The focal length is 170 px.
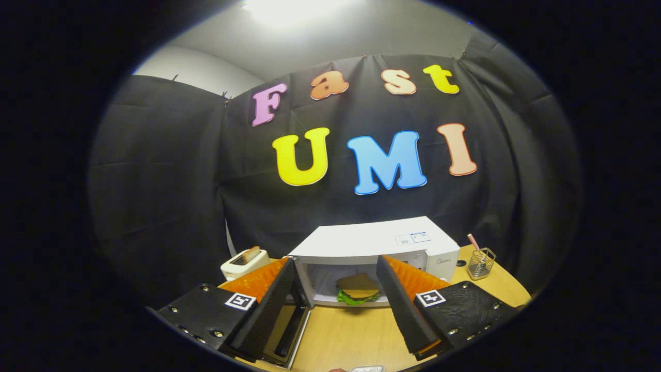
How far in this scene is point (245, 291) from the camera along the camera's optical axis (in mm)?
78

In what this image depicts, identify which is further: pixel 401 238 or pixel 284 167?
pixel 284 167

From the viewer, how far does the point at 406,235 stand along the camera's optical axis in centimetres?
38.1

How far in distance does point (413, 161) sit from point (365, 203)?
311 millimetres

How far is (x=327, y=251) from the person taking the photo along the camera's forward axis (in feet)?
1.18

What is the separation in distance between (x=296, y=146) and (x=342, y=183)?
1.064ft

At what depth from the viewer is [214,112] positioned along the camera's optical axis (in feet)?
2.74

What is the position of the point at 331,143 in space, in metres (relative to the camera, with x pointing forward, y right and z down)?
(0.779, -0.017, -0.267)

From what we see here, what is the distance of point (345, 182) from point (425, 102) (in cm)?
63.7

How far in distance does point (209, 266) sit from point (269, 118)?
41.88 inches

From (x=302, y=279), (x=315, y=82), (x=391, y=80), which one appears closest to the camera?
(x=302, y=279)

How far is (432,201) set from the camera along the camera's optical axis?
0.67 meters

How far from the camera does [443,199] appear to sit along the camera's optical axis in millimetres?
658

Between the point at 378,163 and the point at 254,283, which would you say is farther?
the point at 378,163

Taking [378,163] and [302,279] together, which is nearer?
[302,279]

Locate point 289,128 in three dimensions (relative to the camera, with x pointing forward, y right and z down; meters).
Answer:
(0.835, -0.246, -0.399)

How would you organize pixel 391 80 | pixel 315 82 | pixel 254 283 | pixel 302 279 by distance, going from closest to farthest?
pixel 254 283
pixel 302 279
pixel 391 80
pixel 315 82

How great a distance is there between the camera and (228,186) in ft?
2.95

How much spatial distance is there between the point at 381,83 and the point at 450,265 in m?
0.94

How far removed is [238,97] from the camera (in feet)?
3.05

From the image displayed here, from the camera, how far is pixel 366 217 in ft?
2.46

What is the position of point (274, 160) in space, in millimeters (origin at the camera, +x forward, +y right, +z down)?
(846, -324, -197)

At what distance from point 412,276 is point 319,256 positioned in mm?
272
